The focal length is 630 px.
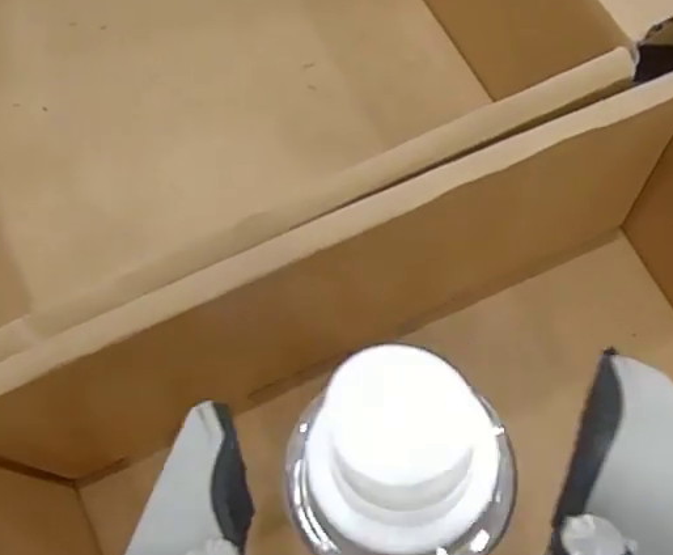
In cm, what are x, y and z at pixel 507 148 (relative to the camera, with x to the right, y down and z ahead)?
(4.1, -3.2, 15.8)

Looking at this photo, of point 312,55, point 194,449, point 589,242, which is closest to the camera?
point 194,449

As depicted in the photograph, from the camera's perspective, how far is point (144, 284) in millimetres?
155

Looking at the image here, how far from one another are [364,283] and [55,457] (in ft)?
0.323

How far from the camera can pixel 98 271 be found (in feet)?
0.761

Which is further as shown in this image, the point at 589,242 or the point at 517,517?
the point at 589,242

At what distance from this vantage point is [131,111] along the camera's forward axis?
0.855 ft

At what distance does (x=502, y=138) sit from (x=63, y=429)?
5.36 inches

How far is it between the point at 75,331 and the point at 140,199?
0.100 metres

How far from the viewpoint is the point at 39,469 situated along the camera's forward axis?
180mm

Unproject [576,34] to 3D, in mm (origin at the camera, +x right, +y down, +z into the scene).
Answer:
(69, -70, 187)

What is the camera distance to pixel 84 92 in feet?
0.876

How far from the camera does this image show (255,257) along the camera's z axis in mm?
154

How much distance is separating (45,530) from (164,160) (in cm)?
13.6

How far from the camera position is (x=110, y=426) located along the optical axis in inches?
7.04

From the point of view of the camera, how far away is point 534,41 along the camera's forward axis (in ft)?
0.682

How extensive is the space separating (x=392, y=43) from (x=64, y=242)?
0.142 meters

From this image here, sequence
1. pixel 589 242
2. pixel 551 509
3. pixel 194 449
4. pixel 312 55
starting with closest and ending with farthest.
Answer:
pixel 194 449
pixel 551 509
pixel 589 242
pixel 312 55

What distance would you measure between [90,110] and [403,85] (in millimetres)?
117

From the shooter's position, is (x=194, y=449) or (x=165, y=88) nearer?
(x=194, y=449)

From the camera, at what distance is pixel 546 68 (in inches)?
8.14

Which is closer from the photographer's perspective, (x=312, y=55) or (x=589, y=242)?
(x=589, y=242)

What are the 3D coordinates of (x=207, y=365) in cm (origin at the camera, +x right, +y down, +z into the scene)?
(-3.5, 2.4, 17.4)
